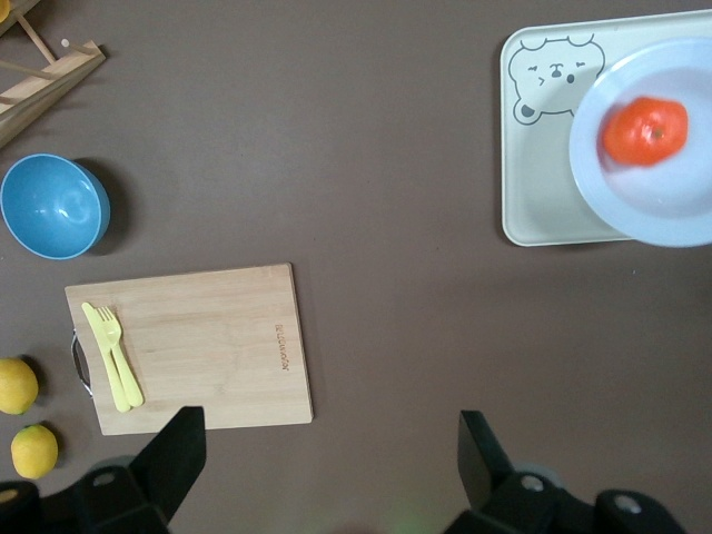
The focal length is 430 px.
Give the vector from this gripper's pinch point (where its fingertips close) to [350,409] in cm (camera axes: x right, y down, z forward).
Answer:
(-0.2, 14.2, 47.3)

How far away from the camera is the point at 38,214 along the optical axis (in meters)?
0.578

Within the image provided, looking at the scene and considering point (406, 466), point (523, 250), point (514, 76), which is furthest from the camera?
point (406, 466)

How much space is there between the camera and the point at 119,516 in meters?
0.086

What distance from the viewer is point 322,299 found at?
1.990ft

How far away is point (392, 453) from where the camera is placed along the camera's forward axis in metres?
0.648

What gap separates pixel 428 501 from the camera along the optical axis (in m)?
0.662

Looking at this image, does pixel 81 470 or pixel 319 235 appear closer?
pixel 319 235

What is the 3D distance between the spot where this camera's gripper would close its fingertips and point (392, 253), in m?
0.436

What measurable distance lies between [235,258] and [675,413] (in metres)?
0.661

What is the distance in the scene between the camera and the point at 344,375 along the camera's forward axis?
628mm

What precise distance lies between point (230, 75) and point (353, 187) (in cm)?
21.3

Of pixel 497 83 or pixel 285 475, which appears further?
pixel 285 475

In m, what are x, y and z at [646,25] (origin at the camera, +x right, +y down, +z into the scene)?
(0.346, -0.297, 0.515)

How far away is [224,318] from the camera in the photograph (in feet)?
1.989

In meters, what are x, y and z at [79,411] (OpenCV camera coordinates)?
(-0.437, 0.218, 0.668)

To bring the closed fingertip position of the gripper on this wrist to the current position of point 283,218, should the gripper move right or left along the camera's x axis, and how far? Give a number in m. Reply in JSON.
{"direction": "left", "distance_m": 0.093}

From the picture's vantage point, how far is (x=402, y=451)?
647 millimetres

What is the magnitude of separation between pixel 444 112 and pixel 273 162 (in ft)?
0.760

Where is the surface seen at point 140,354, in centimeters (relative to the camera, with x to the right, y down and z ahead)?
(-31.9, 12.0, 62.5)

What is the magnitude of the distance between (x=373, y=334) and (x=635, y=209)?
1.255 ft

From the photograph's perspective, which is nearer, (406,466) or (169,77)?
(169,77)

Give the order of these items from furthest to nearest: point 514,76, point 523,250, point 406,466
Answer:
1. point 406,466
2. point 523,250
3. point 514,76

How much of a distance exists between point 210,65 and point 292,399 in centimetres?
46.8

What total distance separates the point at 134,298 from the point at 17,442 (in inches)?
11.66

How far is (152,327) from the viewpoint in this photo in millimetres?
615

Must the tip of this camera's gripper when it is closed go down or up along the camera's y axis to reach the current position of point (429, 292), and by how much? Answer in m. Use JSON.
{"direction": "up", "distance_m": 0.034}
